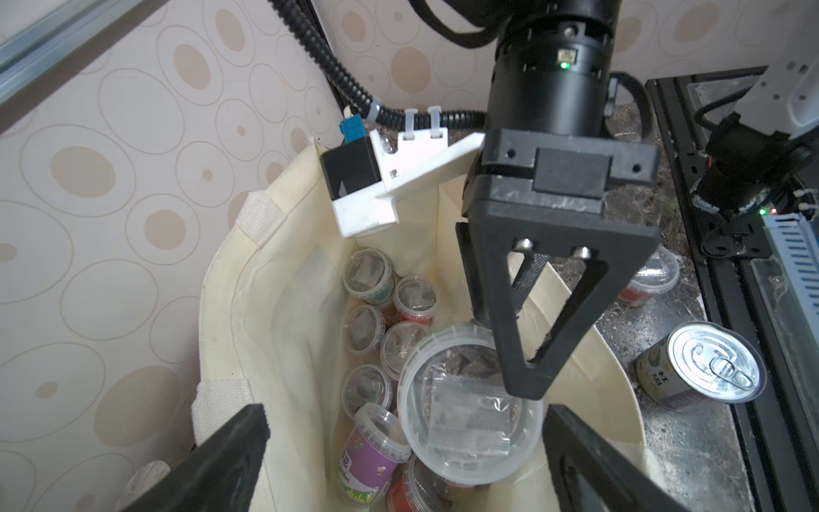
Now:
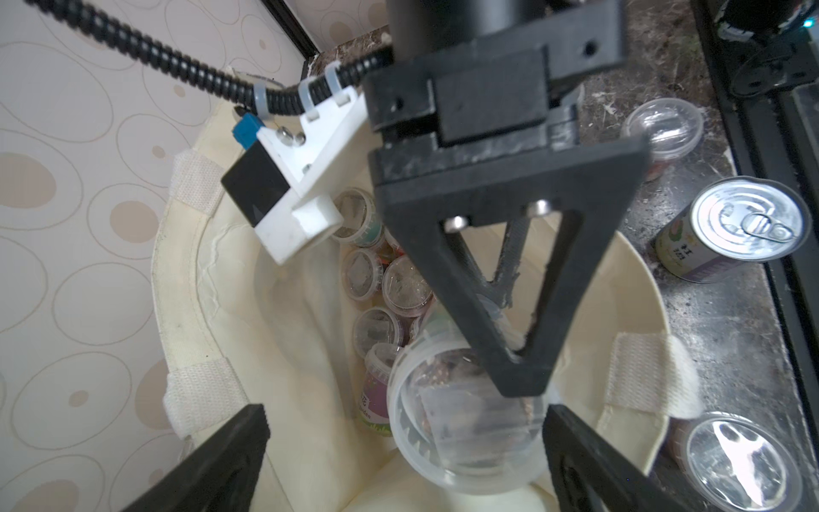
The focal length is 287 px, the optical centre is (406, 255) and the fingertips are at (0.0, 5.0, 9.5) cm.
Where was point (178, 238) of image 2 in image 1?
[230, 260]
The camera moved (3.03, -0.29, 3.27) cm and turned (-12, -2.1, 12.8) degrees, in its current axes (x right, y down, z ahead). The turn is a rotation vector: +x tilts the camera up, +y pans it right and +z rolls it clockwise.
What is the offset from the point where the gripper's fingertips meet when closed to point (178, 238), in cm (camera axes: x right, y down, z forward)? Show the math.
In image 1: (230, 260)
Lens distortion: small
Corrected for the turn = (230, 260) rotated by (12, 2.1, -12.8) degrees = (242, 238)
Disparity in x = 242 - 178 = 64 px
Pixels from centre = 242 - 406 = -164 px
Depth = (focal length · move right - pixels from centre · move ahead) / disparity = (287 · 3.03 - (-164) · 3.27) / 64 = (869.61 - (-536.28)) / 64 = 1405.89 / 64 = 22.0 cm
Right of the camera = (x - centre x) · depth / focal length = (178 - 406) · 22.0 / 287 = -17.5 cm
Down from the camera = (y - centre y) · depth / focal length = (238 - 255) · 22.0 / 287 = -1.3 cm
From the fingertips = (right, down, depth) - fingertips = (-17.5, -1.3, 22.0) - (0.0, 5.0, 9.5) = (-17.5, -6.3, 12.5) cm
Is that point where the fingertips would close? no
